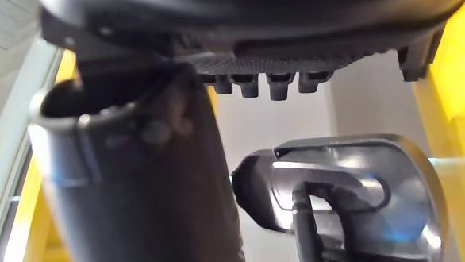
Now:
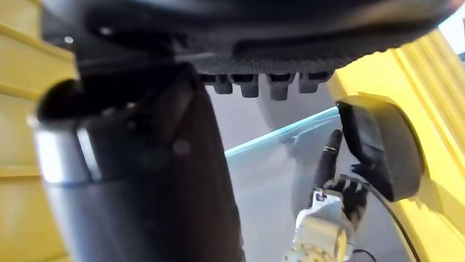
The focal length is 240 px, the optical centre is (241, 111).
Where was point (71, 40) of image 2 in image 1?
on the gripper
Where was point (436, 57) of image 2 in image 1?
out of view
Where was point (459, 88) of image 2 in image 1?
out of view
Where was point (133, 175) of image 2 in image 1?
on the gripper
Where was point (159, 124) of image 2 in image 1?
on the gripper
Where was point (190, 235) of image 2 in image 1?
on the gripper
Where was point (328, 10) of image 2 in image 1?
on the gripper
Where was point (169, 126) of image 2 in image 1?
on the gripper
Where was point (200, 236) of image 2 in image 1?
on the gripper
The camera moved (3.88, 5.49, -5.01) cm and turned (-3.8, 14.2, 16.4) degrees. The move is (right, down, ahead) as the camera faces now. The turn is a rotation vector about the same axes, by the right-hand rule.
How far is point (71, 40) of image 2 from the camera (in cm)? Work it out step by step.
In image 1: it moves with the camera, so can't triangulate
Depth: about 5.6 cm
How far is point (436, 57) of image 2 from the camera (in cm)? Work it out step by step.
In image 1: out of view, so can't triangulate
Depth: about 22.0 cm
